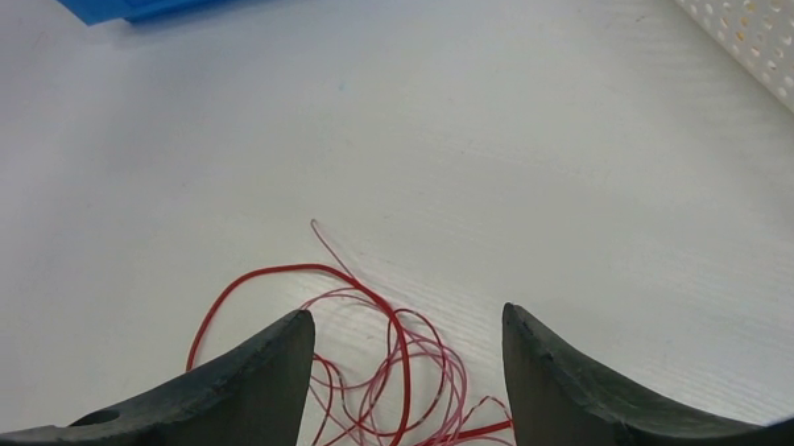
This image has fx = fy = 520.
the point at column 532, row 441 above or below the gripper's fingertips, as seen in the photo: Below
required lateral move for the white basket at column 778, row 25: Right
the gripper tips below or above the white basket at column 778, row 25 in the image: Below
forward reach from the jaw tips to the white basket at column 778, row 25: 5.4 in
